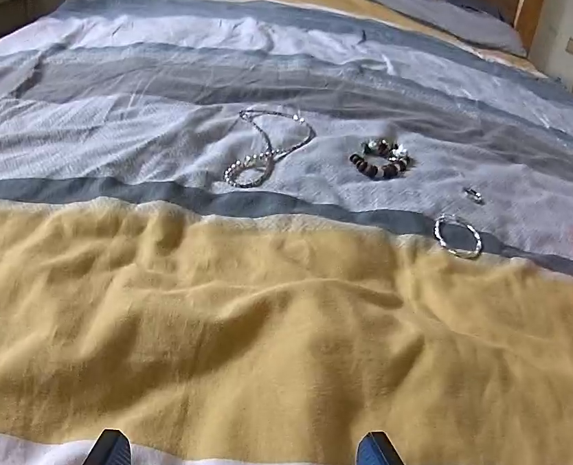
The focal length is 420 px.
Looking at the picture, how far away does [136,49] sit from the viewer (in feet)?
1.995

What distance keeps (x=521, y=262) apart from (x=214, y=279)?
0.242m

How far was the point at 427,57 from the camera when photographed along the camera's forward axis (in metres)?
0.915

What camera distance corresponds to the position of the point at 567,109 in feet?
3.120

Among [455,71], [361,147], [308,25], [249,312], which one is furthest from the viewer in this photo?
[308,25]

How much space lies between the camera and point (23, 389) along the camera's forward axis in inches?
6.23

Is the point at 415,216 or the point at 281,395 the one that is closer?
the point at 281,395

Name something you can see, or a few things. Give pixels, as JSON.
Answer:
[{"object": "small ring", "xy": [474, 195]}, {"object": "twisted silver bracelet", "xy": [458, 236]}, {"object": "dark beaded bracelet", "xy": [383, 159]}, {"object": "silver chain", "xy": [269, 149]}]

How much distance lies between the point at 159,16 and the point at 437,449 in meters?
1.026

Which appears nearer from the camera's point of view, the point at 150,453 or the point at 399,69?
the point at 150,453

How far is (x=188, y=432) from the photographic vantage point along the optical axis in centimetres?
16.6

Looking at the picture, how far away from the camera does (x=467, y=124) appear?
549mm

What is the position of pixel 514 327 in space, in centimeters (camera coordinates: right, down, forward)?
(14.9, 5.3, 24.2)

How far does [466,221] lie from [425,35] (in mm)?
1105

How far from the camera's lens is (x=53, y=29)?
766 mm

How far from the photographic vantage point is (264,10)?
3.449 feet

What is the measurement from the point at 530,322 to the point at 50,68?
2.141 feet

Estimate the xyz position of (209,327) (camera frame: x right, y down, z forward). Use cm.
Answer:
(-3.8, 4.7, 20.4)
